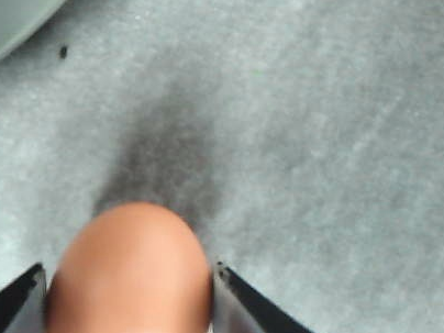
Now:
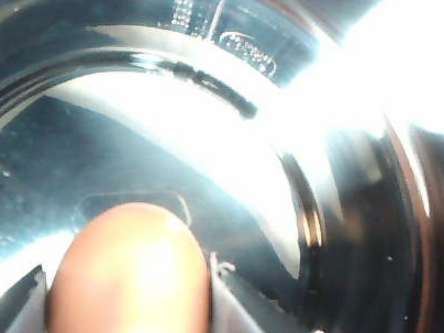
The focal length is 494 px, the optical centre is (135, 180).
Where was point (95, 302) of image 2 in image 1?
moved
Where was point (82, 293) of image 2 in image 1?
moved
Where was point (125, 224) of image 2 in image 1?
moved
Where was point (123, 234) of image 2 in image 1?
moved
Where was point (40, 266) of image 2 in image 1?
on the gripper
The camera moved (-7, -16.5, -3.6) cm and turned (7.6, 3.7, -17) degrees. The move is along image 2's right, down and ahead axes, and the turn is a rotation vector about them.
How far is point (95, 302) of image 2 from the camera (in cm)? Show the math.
Same point in image 1: it moved, so can't triangulate
Depth by eye ≈ 11.1 cm
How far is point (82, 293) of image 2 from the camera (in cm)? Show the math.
Same point in image 1: it moved, so can't triangulate
Depth by eye ≈ 11.3 cm
